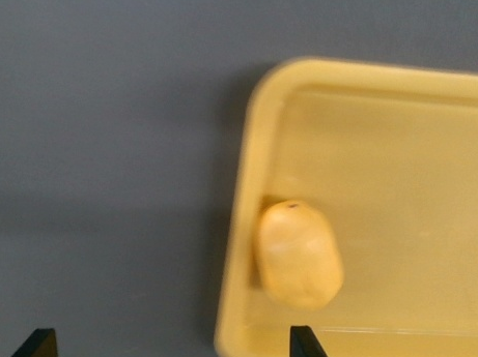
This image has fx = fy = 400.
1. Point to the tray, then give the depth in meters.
(404, 147), 0.296 m
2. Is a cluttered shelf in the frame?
nope
